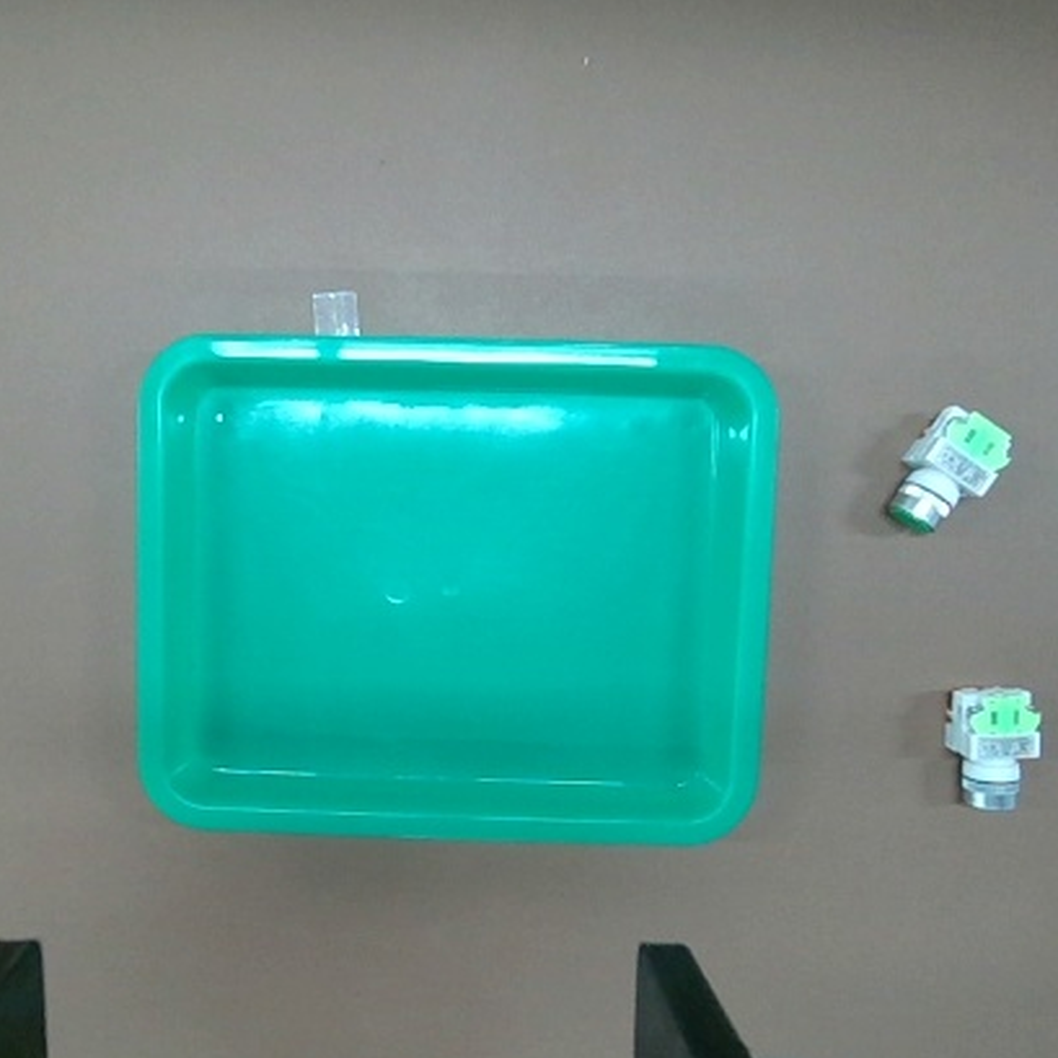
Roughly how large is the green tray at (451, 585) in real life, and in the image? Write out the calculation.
Physical size ≈ 33.6 cm
Edges: (135, 561), (771, 583)
Size in the image = √((771 - 135)² + (583 - 561)²) = 636 px
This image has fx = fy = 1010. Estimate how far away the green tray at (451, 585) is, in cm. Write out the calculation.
Depth = focal length · physical size / size in the image = 1010 · 33.6 / 636 = 53.4 cm
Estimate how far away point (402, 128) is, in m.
0.534
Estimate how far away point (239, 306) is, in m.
0.545
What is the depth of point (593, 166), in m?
0.533
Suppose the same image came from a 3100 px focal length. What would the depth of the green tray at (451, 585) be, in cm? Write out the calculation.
Depth = focal length · physical size / size in the image = 3100 · 33.6 / 636 = 163.8 cm
